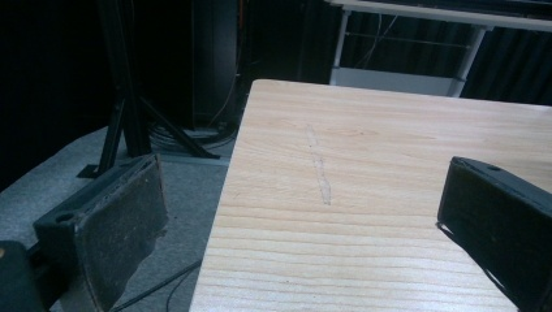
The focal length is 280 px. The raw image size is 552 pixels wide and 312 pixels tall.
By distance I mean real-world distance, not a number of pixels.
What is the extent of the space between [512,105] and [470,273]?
48.0 cm

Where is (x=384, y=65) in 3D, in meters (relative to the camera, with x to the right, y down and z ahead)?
(0.619, -0.519, 1.608)

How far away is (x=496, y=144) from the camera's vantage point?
1.136ft

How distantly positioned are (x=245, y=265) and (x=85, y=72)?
1.721 meters

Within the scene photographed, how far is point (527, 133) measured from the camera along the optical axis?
39.3cm

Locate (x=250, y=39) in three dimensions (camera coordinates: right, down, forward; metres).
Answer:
(-0.147, -0.669, 1.615)

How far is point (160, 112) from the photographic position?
1274mm

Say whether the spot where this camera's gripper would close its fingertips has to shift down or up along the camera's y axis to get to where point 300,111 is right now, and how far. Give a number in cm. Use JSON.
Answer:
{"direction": "up", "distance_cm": 6.9}

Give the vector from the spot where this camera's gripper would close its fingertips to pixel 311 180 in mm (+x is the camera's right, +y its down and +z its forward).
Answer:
(21, 13, 131)

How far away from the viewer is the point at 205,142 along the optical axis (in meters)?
1.616

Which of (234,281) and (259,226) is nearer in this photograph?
(234,281)

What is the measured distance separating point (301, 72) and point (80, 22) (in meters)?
1.182

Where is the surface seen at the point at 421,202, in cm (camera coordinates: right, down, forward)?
(11.9, 3.8, 23.0)

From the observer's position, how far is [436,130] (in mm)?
370

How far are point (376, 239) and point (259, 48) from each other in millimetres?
1618

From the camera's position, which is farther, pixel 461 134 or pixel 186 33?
pixel 186 33

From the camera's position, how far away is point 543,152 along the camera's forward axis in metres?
0.339

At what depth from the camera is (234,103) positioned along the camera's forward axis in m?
1.615

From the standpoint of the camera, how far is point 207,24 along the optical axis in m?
1.391

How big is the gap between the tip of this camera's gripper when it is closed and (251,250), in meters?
0.082

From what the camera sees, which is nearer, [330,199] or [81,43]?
[330,199]

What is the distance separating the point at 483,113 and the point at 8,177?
5.410 feet

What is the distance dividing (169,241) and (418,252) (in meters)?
1.045

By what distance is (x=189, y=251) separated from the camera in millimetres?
1035

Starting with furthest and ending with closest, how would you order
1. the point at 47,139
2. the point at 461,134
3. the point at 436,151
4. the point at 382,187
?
the point at 47,139 > the point at 461,134 > the point at 436,151 > the point at 382,187

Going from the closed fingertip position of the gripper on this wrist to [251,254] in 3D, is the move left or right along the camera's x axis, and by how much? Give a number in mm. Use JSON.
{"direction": "left", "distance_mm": 24}

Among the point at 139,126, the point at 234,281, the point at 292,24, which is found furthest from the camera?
the point at 292,24
